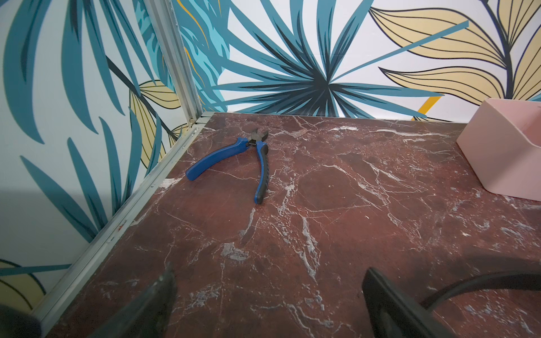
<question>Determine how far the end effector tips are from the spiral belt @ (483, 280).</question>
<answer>Close to 21.5 cm.</answer>
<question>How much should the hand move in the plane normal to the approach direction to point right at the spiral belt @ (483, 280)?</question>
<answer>Shift 19.5 cm right and 7.6 cm down.</answer>
